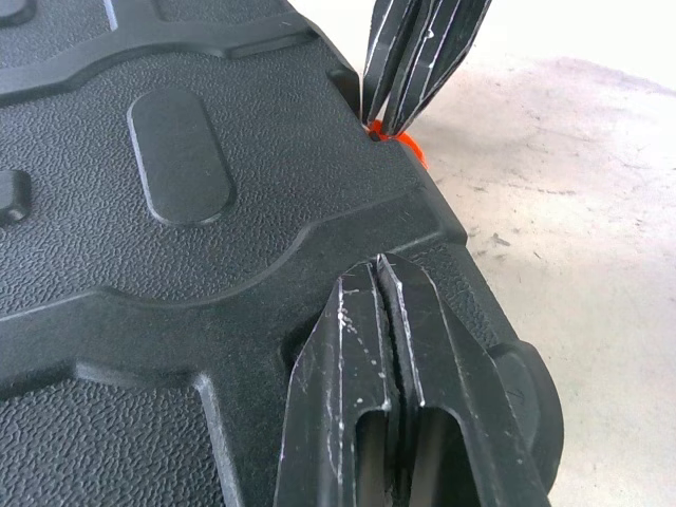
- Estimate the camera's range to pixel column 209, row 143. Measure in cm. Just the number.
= 12.8
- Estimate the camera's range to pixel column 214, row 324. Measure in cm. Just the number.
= 9.4
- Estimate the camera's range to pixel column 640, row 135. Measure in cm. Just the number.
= 20.9
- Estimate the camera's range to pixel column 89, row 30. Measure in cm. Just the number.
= 15.5
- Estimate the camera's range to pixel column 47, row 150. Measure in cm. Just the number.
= 12.1
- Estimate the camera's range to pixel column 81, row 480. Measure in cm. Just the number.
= 7.9
